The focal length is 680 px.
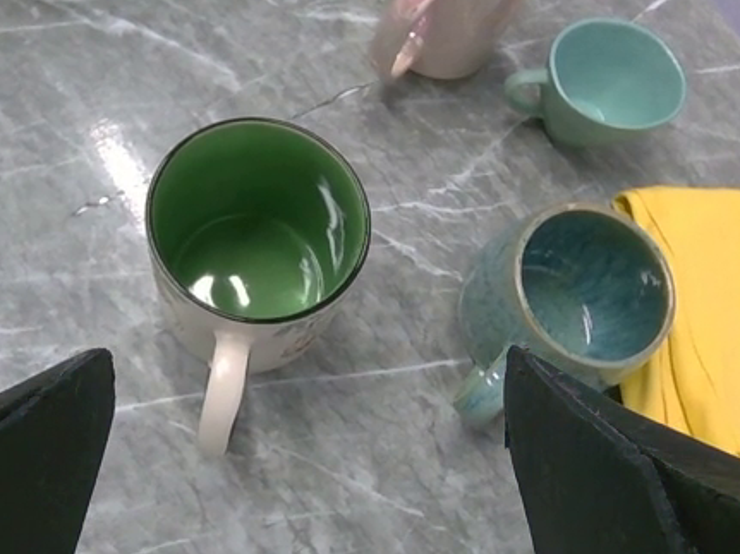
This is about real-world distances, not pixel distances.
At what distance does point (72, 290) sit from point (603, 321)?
12.47 inches

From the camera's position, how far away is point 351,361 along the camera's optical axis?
402 mm

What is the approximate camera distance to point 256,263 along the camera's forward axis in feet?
1.310

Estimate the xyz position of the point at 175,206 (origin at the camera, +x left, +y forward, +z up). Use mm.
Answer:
(98, 335, 35)

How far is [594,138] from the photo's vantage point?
1.474 feet

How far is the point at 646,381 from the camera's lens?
16.21 inches

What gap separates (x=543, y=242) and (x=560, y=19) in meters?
0.225

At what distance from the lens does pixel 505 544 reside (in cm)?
38.7

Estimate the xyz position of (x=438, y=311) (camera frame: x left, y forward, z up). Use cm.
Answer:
(-4.2, 42.6, -2.2)

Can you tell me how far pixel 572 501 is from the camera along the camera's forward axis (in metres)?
0.107

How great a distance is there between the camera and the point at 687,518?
0.241 ft

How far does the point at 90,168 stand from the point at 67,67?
0.075 metres

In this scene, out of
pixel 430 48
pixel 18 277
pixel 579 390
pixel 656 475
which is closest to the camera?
pixel 656 475

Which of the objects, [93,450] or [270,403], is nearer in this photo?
[93,450]

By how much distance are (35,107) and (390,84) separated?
235 millimetres

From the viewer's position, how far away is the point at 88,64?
0.429 meters

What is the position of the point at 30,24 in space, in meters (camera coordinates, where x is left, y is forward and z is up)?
(0.223, 0.429, 0.166)

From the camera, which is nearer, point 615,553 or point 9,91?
point 615,553

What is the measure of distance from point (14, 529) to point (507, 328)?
284mm

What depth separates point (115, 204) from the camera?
40.2 centimetres

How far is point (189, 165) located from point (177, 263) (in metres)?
0.080

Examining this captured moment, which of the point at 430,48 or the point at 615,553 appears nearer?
the point at 615,553

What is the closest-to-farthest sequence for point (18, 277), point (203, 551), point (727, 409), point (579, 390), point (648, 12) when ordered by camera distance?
point (579, 390), point (203, 551), point (18, 277), point (727, 409), point (648, 12)
